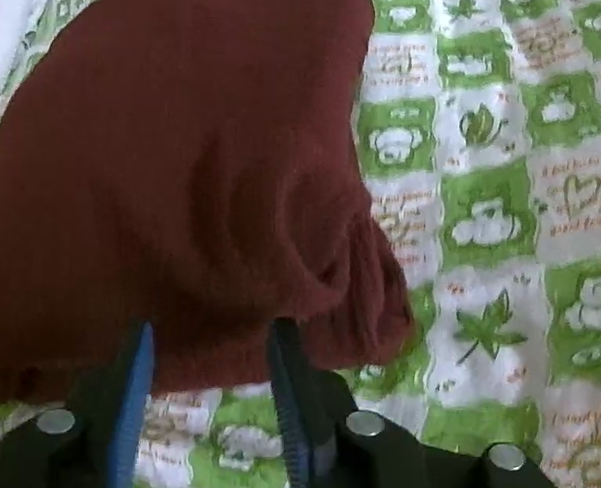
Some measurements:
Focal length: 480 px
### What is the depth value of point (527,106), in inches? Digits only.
7.7

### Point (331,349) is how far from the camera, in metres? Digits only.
0.154

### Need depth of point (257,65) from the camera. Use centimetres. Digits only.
18.6

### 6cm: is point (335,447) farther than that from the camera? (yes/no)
yes

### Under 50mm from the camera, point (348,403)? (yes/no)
no

